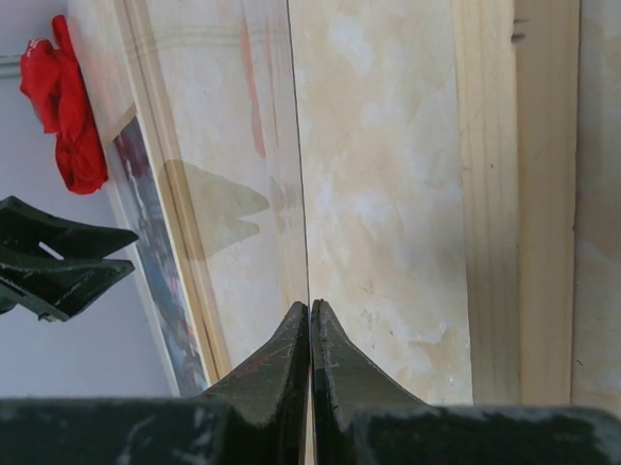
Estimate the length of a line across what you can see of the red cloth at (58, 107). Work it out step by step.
Actual span ≈ 24.3 cm
Opposite edges: (38, 39), (84, 193)
Apparent span = √((84 − 38)² + (193 − 39)²) = 161 px
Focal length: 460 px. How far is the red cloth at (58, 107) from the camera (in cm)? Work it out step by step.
Distance from the camera = focal length × actual span / apparent span = 460 × 24.3 / 161 = 69.4 cm
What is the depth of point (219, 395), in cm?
7.6
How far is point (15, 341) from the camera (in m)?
0.814
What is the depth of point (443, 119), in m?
0.128
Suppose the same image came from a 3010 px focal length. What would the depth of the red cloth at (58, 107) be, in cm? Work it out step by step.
Distance from the camera = focal length × actual span / apparent span = 3010 × 24.3 / 161 = 454.3 cm
